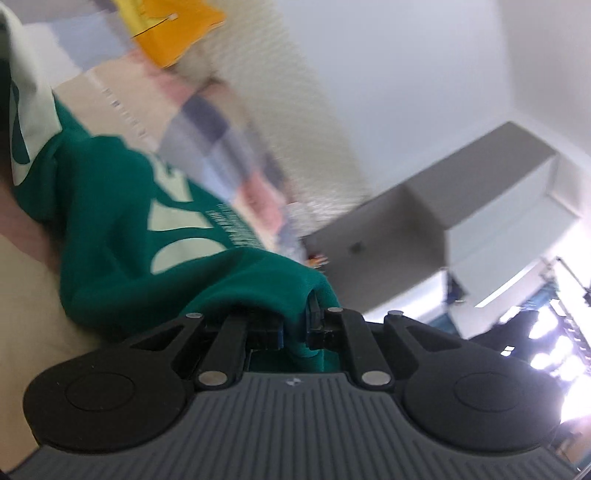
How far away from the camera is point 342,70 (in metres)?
1.172

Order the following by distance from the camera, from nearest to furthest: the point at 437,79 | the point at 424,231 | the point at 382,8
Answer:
the point at 382,8 → the point at 437,79 → the point at 424,231

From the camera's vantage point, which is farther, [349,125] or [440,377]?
[349,125]

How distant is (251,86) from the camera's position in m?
1.057

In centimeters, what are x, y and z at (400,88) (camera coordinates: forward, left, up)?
(128.8, -57.2, 78.3)

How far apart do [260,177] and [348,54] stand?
76.7cm

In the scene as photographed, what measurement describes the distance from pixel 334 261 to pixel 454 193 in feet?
3.011

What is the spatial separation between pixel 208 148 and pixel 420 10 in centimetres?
132.1

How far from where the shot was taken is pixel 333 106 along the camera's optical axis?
127.8 centimetres

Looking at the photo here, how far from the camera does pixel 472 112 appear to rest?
143.6 centimetres

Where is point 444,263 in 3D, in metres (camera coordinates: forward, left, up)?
(1.534, -0.915, -0.194)

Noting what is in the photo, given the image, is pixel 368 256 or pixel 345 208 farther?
pixel 368 256

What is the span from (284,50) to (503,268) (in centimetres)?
167.9

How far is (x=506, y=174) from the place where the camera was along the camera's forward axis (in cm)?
128.3

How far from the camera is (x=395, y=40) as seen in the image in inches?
43.45

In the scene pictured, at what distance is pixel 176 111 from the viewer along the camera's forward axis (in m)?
0.711

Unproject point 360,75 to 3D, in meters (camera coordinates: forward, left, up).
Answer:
(1.205, -0.324, 0.789)

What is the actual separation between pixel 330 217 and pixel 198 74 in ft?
3.463

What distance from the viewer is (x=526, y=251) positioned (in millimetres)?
1292

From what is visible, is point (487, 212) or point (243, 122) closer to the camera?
point (243, 122)

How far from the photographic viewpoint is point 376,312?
164.1 cm

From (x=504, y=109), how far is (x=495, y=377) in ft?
7.387

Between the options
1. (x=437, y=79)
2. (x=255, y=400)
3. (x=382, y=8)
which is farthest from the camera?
(x=437, y=79)
